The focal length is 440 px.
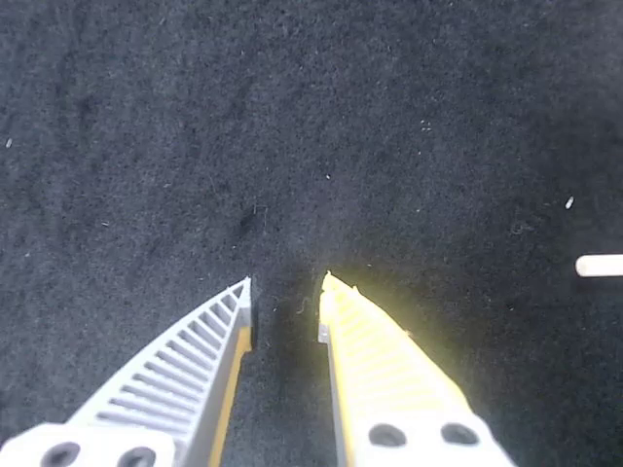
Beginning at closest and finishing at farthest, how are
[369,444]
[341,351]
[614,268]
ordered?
[369,444] < [341,351] < [614,268]

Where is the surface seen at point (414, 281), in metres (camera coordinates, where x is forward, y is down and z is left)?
(0.138, 0.017, -0.036)

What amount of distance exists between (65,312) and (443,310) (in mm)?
119

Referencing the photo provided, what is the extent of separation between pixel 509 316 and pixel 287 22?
4.55 inches

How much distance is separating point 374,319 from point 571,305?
0.241 ft

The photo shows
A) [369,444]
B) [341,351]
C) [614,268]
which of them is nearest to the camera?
[369,444]

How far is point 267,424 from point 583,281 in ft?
0.35

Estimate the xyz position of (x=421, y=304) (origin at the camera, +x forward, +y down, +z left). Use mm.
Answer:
(138, 24, -38)

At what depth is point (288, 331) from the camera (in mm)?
138

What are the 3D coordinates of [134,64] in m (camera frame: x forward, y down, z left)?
(0.142, -0.052, 0.053)

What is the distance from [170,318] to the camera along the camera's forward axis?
0.457 feet

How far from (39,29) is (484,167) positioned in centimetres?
14.9

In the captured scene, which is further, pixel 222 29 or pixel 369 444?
pixel 222 29

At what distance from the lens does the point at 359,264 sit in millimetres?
139

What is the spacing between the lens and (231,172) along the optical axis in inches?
5.52

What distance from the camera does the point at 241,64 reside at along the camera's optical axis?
14.1 cm

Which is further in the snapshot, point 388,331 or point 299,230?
point 299,230

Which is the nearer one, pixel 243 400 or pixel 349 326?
pixel 349 326

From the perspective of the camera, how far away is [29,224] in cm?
14.2

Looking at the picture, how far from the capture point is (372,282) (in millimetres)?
138

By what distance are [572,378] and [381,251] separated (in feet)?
0.23

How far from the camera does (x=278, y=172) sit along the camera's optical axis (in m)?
0.14

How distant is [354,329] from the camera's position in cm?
10.5
